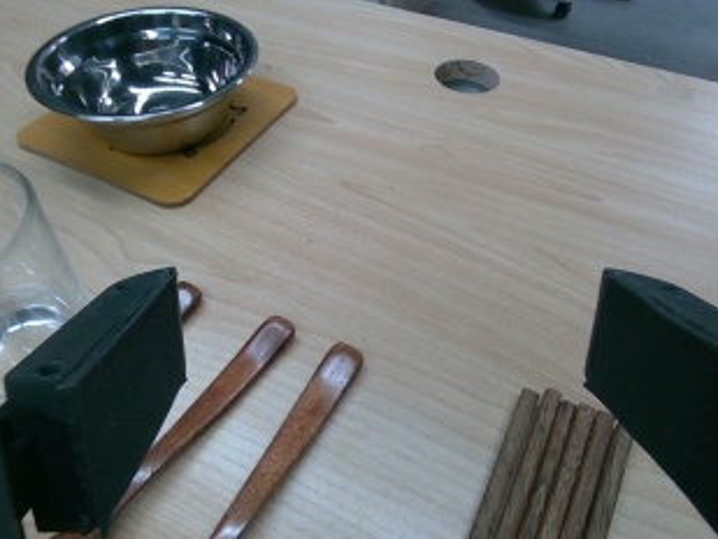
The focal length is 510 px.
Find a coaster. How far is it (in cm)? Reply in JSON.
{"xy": [166, 177], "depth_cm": 30.0}
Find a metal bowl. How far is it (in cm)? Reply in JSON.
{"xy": [138, 70], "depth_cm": 34.4}
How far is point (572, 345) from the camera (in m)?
0.233
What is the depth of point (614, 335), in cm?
8.6
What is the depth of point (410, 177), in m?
0.309
